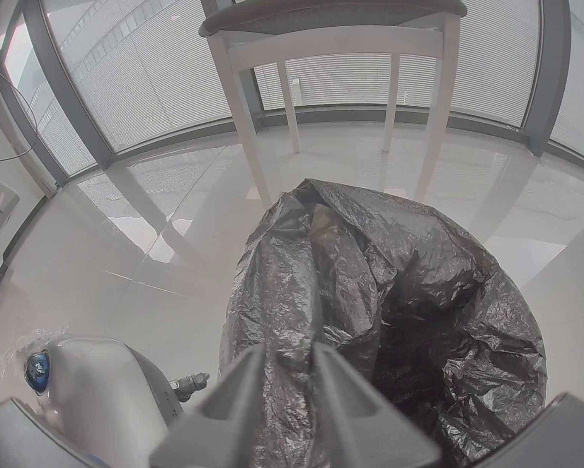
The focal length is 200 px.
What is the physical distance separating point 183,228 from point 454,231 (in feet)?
2.096

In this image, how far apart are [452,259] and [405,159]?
0.646m

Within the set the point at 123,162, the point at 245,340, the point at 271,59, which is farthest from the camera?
the point at 123,162

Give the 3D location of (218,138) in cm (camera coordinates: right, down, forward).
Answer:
(-40.0, -52.7, 100.7)

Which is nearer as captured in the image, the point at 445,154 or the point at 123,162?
the point at 445,154

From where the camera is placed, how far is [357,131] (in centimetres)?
79.1

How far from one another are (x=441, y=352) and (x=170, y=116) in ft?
4.970

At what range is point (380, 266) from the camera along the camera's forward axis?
11.6 cm

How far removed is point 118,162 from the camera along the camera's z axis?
127.6 centimetres

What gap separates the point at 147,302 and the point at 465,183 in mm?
984

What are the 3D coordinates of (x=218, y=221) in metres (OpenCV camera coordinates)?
(-0.216, -0.038, 0.564)

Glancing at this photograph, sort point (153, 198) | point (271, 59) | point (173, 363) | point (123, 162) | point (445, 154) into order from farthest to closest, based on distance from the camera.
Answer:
1. point (123, 162)
2. point (153, 198)
3. point (445, 154)
4. point (173, 363)
5. point (271, 59)

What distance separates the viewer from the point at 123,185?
3.035 feet

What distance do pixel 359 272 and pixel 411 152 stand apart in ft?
2.433

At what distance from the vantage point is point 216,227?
0.547 metres

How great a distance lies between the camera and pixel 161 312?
397mm

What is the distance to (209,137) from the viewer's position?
105.2 cm

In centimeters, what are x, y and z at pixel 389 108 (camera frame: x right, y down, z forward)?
(32.2, -41.5, 56.3)

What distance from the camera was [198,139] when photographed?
1071 mm

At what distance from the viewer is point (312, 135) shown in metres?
0.820

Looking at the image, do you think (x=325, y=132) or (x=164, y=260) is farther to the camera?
(x=325, y=132)
